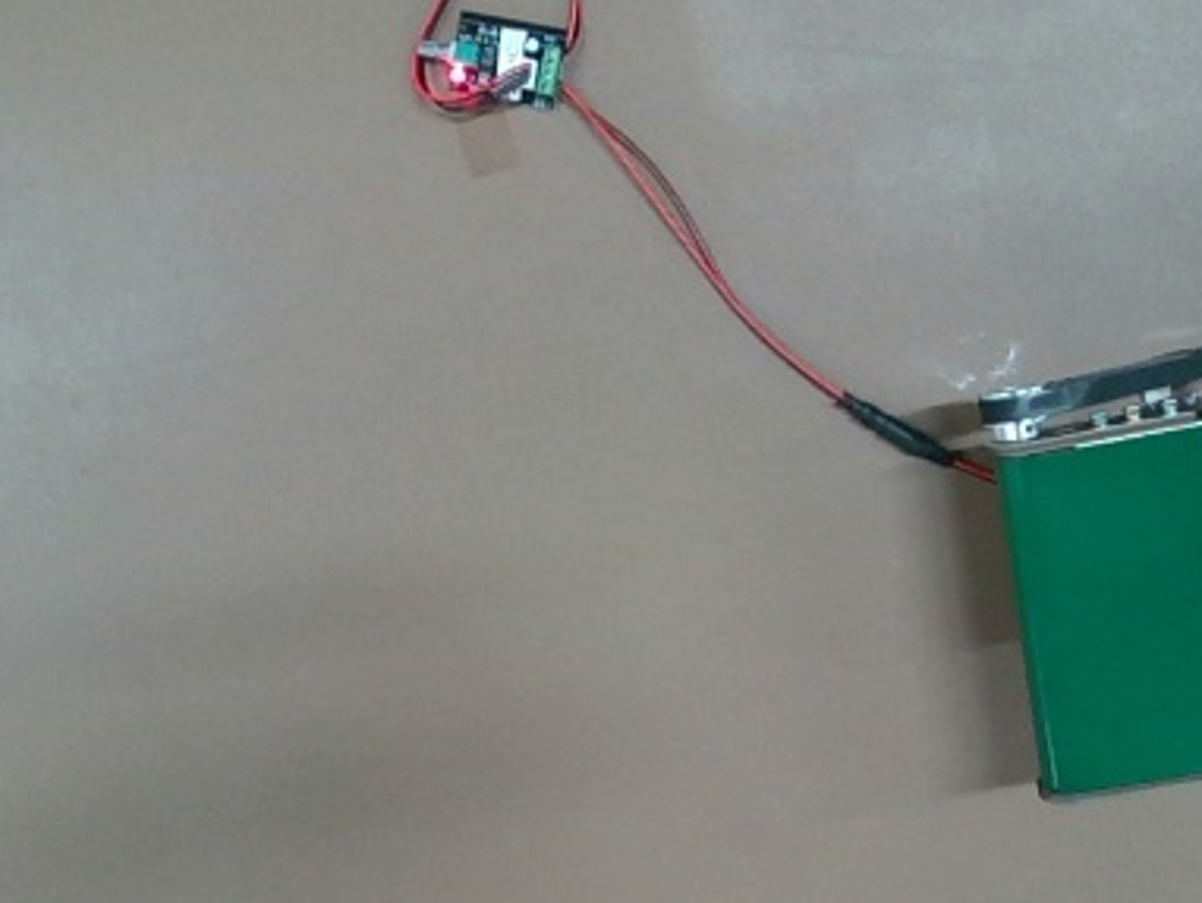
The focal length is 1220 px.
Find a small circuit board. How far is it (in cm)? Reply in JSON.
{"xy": [517, 55], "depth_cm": 54.2}
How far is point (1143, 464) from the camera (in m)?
0.498
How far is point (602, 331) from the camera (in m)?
0.570
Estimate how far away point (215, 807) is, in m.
0.618
